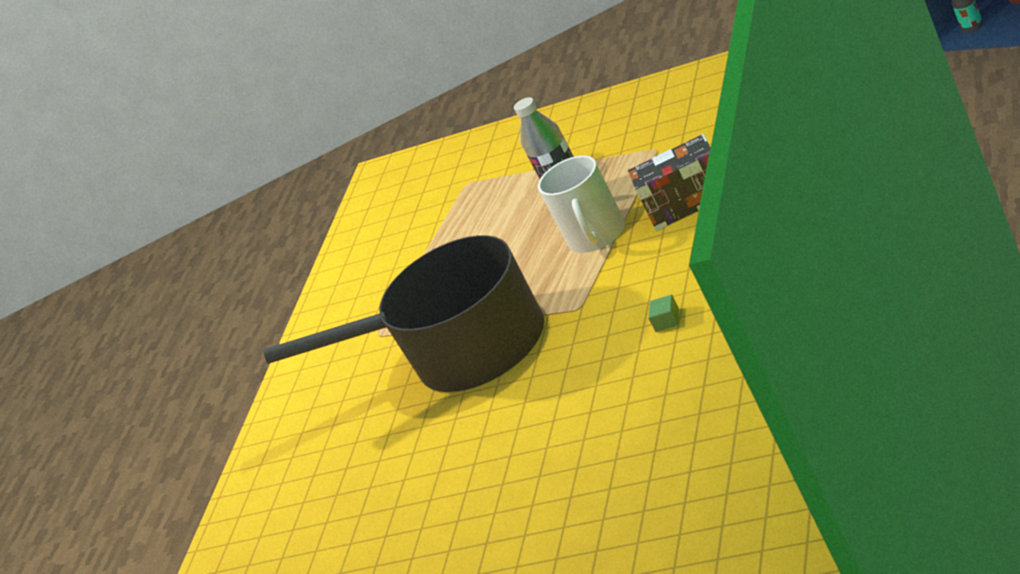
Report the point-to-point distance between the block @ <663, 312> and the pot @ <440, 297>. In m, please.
Approximately 0.38 m.
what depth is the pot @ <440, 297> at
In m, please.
Approximately 2.70 m.
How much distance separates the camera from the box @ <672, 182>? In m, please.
Approximately 2.64 m.
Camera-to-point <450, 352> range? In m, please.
Approximately 2.53 m.
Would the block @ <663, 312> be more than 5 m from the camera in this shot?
Nope.
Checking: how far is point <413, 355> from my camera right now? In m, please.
Approximately 2.57 m.
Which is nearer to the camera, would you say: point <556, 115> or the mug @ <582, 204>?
The mug @ <582, 204>.
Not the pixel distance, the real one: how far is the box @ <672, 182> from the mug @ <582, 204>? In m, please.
Approximately 0.13 m.
